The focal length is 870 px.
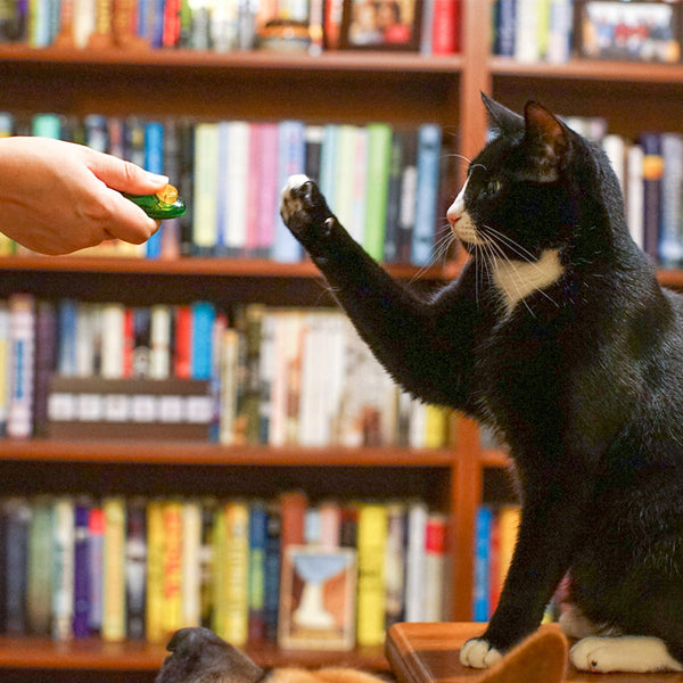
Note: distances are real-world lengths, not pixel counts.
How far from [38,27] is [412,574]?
1261 mm

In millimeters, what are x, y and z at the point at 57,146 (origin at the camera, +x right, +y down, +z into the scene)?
(-232, -160, 708)

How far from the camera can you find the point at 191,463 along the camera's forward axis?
186 centimetres

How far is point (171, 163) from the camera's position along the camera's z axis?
1.63 metres

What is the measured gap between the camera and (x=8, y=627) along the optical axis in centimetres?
165

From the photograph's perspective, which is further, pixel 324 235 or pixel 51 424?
pixel 51 424

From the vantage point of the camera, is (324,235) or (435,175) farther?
(435,175)

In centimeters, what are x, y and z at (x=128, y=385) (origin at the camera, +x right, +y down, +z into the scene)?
(-40, 8, 163)

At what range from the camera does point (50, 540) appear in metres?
1.66

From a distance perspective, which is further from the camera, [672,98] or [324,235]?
[672,98]

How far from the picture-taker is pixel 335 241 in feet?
2.39

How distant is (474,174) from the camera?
2.38 feet

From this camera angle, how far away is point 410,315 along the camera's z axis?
73 cm

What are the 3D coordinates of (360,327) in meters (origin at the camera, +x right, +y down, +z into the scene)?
(0.02, -0.01, 0.74)

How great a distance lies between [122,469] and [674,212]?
1245 millimetres

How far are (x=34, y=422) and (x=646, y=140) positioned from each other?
4.22ft

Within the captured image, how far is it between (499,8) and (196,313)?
2.67ft

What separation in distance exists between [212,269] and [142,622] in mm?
692

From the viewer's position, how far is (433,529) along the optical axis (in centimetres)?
168

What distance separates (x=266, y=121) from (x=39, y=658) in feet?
3.77

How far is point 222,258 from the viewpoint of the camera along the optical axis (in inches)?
64.6
